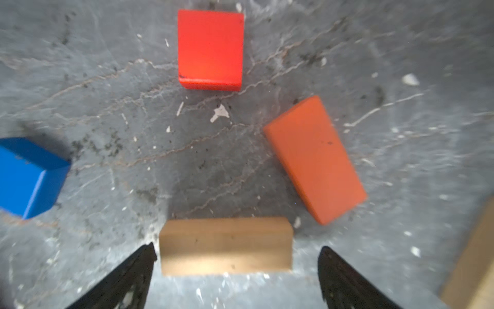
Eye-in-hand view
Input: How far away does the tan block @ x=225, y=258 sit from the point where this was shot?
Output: The tan block @ x=225, y=258 sits about 9.8 cm away.
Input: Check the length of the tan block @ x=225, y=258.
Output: About 7.4 cm.
